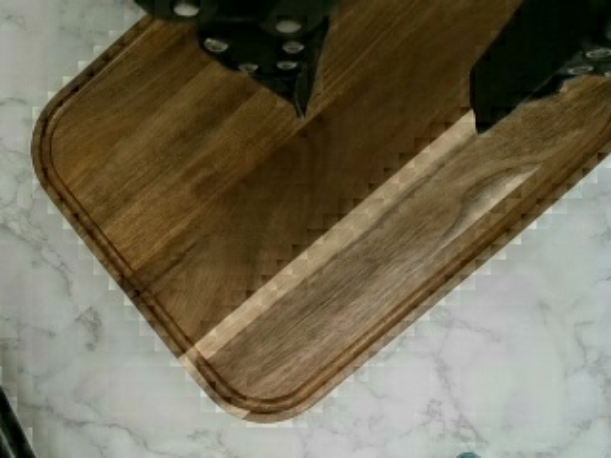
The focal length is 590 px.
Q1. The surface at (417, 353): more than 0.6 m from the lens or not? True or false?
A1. False.

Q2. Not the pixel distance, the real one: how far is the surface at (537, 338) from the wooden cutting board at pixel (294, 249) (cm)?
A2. 18.5 cm.

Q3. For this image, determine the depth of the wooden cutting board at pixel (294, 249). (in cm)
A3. 43.7 cm.

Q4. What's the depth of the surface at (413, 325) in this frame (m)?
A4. 0.440 m.

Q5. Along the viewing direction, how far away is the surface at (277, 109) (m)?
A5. 0.451 m.

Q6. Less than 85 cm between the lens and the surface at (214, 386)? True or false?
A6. True.

